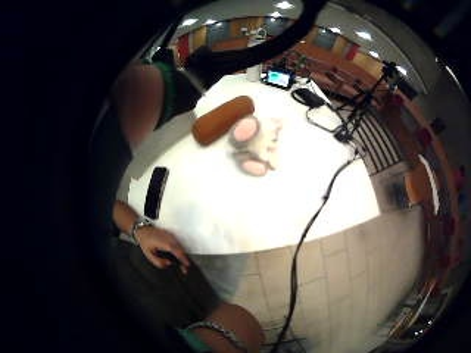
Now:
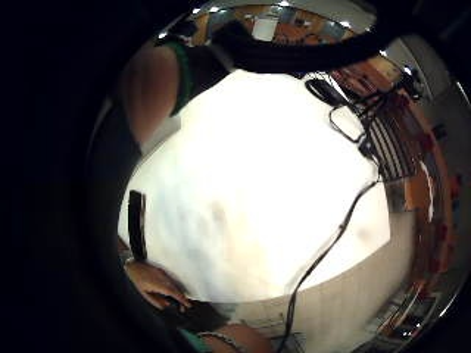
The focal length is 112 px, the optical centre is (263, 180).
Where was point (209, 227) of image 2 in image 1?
[218, 183]
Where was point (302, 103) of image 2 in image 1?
[286, 108]
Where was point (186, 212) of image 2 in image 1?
[203, 175]
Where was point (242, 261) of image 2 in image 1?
[238, 206]
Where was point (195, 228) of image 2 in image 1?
[208, 185]
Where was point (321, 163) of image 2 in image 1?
[297, 145]
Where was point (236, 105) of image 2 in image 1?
hidden
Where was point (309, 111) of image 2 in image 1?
[291, 113]
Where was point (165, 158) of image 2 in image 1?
[190, 145]
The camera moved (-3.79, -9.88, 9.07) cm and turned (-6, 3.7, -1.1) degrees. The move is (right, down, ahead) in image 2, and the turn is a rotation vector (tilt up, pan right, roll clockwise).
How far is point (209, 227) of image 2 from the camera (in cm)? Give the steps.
In image 1: (218, 183)
Lens distortion: too large to triangulate
Depth by eye ≈ 16.2 cm
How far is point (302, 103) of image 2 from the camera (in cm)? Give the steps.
In image 1: (286, 108)
Lens distortion: too large to triangulate
Depth by eye ≈ 26.1 cm
